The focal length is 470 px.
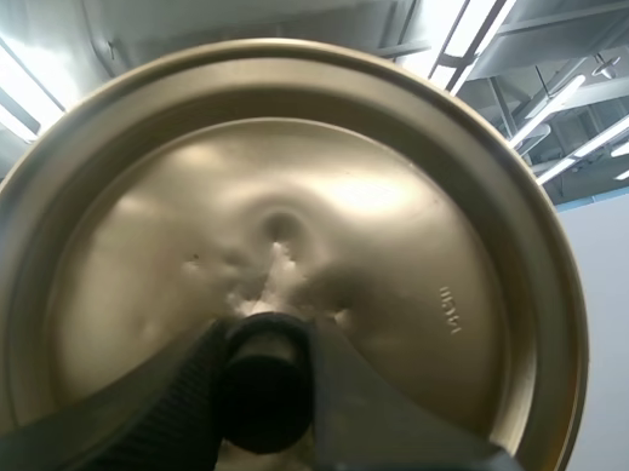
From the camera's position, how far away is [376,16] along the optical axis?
1996 mm

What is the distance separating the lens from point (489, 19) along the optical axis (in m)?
1.952

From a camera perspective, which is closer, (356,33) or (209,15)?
(209,15)

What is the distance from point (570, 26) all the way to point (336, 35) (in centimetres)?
140.4

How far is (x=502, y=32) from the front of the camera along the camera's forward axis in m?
2.414

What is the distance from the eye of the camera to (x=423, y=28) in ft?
7.057

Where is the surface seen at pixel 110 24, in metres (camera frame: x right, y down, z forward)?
(-0.800, -0.831, 1.848)

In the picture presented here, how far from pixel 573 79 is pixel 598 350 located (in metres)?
3.325

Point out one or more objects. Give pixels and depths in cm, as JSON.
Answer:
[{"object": "matt black knob", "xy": [264, 384], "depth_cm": 11.4}]

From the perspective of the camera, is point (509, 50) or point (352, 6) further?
point (509, 50)

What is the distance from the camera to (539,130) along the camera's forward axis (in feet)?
14.930

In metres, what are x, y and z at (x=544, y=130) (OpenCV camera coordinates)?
(2.262, -1.037, 4.551)

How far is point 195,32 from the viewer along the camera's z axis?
6.234ft

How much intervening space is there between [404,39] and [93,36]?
1346 millimetres

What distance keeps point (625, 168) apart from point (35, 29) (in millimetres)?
5701

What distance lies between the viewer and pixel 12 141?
7.633 ft

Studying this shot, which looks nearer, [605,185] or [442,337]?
[442,337]

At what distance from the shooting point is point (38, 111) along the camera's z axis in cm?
194.3
